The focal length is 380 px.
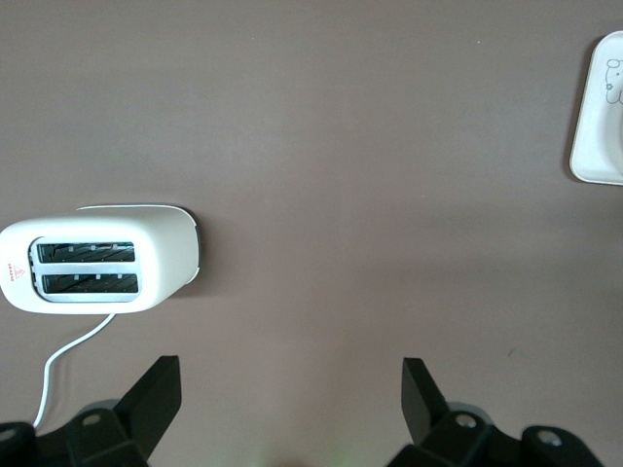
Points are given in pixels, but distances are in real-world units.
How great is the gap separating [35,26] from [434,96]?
2.059 feet

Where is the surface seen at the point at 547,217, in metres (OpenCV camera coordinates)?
(0.378, -0.033, 0.608)

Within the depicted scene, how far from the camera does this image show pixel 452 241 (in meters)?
0.620

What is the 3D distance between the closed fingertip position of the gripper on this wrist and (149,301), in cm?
38.9

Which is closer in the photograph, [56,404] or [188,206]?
[188,206]

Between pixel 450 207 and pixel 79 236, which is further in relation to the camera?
pixel 450 207

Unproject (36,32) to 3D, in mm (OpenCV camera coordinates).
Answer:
(-432, -319, 583)

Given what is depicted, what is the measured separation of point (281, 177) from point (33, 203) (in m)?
0.423

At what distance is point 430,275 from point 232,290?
1.105 feet

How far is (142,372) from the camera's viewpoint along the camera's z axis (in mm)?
678

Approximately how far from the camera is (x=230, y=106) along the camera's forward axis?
0.593 m

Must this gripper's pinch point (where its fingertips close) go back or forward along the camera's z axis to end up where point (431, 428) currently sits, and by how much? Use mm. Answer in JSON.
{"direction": "back", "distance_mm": 52}

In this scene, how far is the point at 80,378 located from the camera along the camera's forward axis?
0.683 meters

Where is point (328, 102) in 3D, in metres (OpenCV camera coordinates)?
(0.022, -0.211, 0.588)

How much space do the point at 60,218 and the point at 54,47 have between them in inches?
11.67

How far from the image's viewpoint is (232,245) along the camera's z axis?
0.633 metres

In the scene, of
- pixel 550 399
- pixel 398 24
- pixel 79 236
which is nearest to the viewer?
pixel 79 236

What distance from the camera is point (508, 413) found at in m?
0.669

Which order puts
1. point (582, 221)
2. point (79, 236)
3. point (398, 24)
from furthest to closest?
point (582, 221) → point (398, 24) → point (79, 236)

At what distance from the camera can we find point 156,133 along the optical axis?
23.80 inches

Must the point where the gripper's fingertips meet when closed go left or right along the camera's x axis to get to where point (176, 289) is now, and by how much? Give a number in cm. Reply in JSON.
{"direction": "left", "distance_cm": 19.6}

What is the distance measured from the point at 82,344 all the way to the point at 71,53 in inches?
19.29

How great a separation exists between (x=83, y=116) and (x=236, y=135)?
0.250m

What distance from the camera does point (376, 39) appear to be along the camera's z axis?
57.0 cm

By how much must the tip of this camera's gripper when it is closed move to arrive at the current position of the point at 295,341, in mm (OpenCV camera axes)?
(-23, 118, 494)

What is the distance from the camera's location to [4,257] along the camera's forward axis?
0.479 metres

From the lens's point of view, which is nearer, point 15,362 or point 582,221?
point 582,221
